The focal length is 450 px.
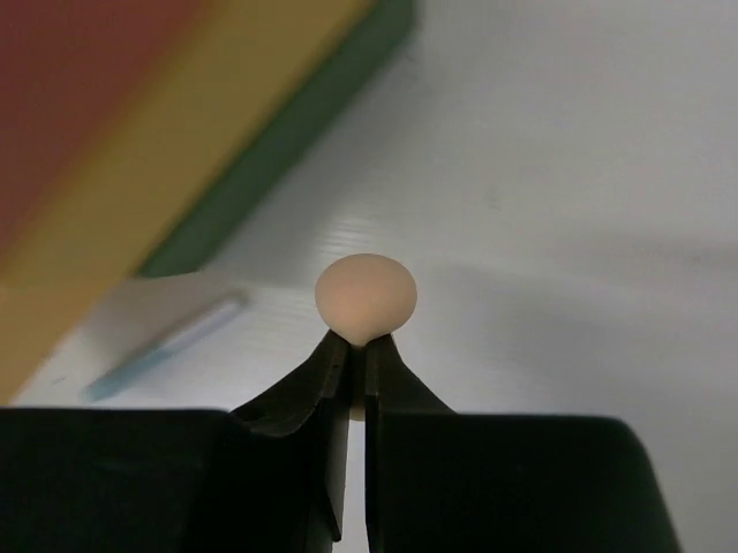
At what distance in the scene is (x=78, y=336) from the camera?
285mm

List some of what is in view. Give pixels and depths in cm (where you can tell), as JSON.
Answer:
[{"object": "peach sponge", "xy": [366, 296], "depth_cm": 13.5}, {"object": "drawer box", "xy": [138, 127]}]

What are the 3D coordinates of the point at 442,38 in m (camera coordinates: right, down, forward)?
(0.034, -0.128, 0.246)

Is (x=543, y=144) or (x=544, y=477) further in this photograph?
(x=543, y=144)

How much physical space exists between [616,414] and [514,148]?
16.0cm

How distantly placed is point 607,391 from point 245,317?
0.214 metres

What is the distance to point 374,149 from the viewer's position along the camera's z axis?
0.837 feet

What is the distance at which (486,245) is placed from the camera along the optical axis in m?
0.253

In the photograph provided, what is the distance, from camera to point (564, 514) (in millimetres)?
29

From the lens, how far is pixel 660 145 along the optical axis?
23.9 centimetres

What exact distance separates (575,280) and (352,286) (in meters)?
0.163

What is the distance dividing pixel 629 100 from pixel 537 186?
6.5cm

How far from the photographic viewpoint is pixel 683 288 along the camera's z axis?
0.245 m

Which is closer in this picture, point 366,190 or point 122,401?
point 366,190

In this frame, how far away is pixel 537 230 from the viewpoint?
0.250m

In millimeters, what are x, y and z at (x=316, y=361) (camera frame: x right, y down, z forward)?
(-14, 20, 105)

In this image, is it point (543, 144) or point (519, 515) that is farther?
point (543, 144)

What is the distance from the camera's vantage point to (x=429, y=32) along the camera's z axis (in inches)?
9.70
